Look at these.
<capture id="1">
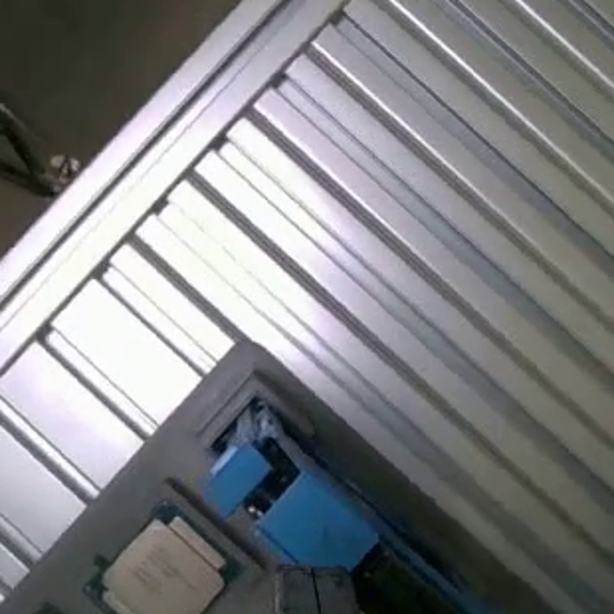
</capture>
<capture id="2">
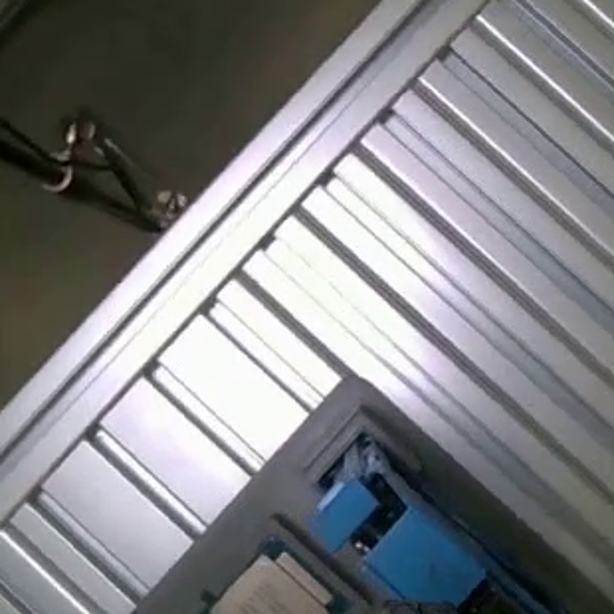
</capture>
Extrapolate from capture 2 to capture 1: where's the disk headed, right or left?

left

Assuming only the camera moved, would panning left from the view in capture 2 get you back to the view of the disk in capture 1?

no

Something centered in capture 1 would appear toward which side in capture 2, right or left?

right

